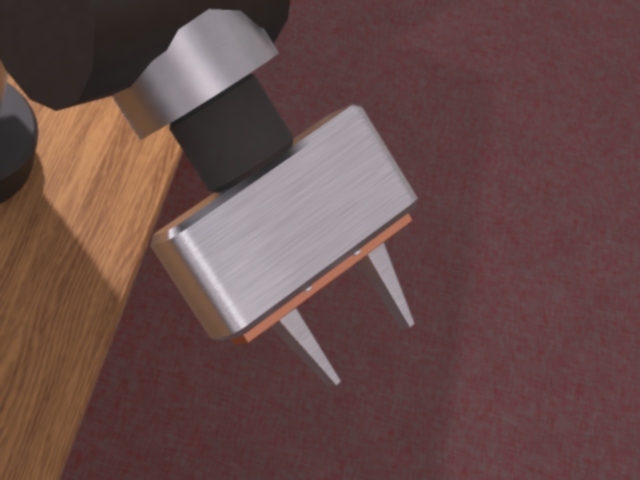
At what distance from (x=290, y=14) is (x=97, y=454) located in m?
1.011

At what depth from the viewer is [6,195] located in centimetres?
110.8

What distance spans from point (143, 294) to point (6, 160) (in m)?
0.960

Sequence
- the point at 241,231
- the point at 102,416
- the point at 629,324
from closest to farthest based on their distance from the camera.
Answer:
the point at 241,231, the point at 102,416, the point at 629,324

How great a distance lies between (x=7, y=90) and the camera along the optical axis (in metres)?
1.151

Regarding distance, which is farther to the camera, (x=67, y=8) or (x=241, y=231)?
(x=241, y=231)

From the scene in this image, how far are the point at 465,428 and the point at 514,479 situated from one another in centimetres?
9.6

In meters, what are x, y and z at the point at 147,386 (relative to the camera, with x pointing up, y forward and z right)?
(-0.187, 1.940, -0.221)

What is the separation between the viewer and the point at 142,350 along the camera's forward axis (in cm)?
197.9

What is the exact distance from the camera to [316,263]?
76.4cm

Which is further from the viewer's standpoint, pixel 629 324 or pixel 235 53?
pixel 629 324

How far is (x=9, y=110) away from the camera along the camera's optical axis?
3.726 feet

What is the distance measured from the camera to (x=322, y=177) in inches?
30.33

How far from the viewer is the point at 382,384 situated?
2.052 metres

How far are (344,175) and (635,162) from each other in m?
1.864

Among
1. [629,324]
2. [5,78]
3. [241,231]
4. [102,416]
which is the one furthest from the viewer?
[629,324]

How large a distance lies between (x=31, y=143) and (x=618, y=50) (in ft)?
6.099

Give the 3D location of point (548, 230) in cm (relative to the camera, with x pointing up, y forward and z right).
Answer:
(1.5, 237.5, 35.8)

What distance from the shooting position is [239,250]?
0.746 metres

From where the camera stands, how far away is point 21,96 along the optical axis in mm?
1150

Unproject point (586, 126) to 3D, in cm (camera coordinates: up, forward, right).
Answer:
(19.4, 259.7, 45.6)

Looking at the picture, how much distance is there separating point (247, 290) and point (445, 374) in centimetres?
137.7
